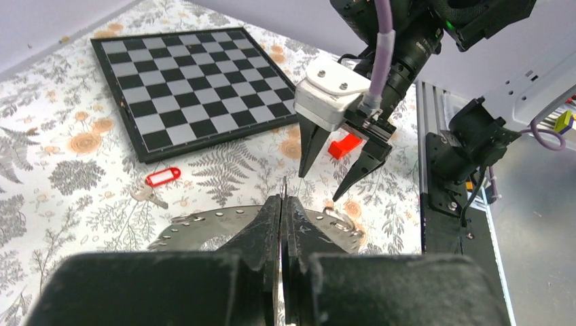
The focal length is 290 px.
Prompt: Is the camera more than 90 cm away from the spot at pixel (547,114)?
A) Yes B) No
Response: B) No

